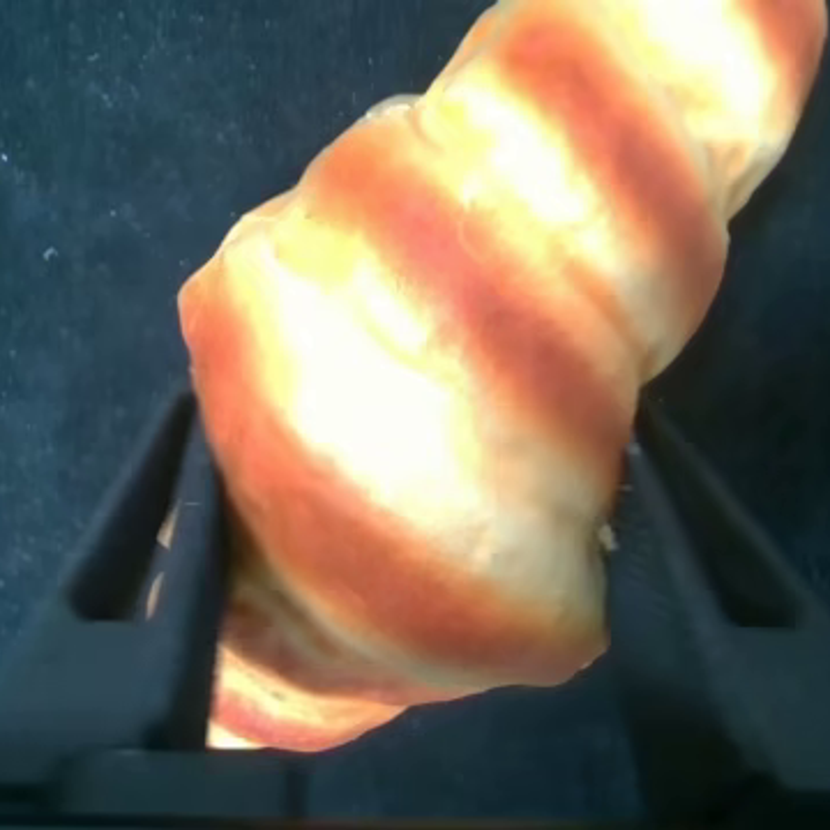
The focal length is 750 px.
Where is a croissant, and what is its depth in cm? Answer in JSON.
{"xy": [492, 346], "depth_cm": 9.7}
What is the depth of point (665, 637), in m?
0.095
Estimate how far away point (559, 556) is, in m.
0.104
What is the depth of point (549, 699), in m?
0.150
